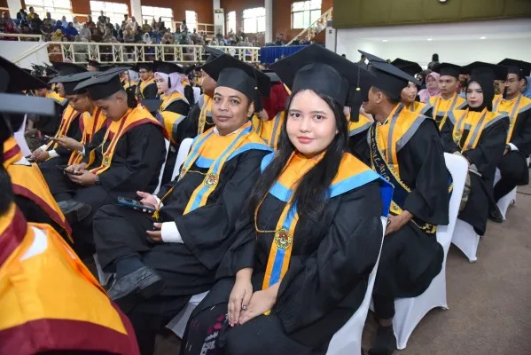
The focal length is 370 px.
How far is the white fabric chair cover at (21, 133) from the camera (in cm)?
160.7
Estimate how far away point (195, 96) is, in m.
7.076
